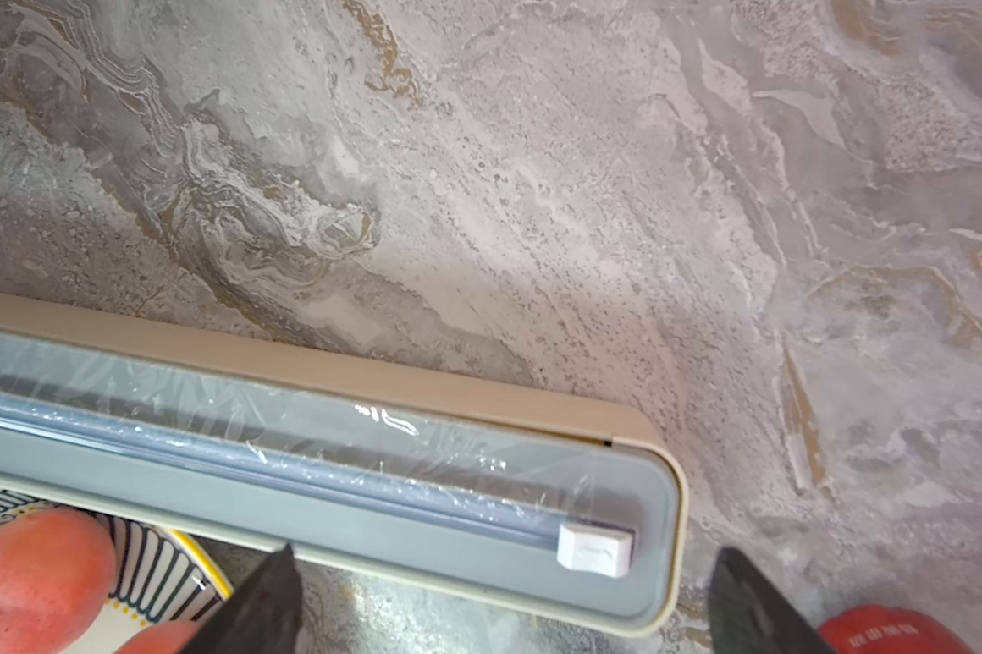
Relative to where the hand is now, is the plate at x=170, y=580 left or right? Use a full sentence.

Compared with the jaws, the plate at x=170, y=580 is off to the left.

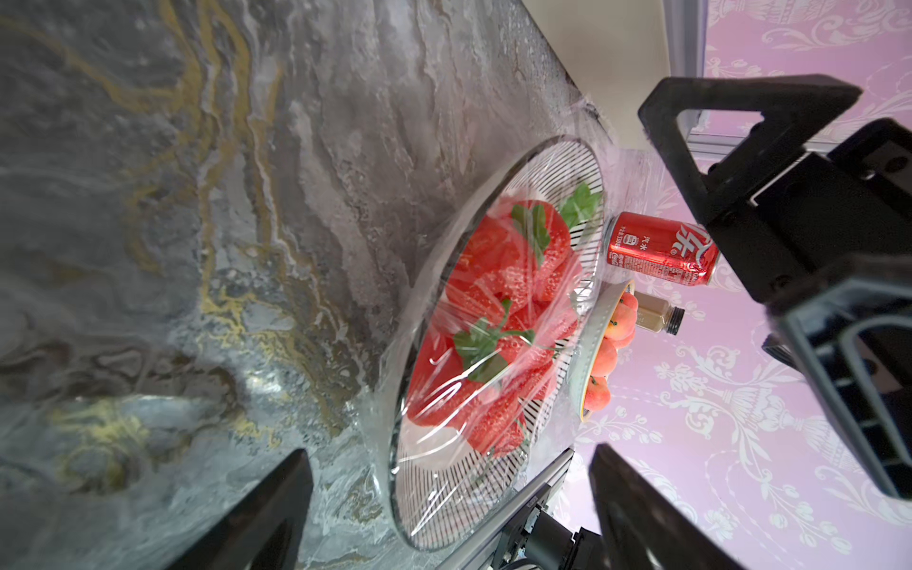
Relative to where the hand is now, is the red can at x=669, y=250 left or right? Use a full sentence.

Compared with the jaws, the red can at x=669, y=250 is off to the right.

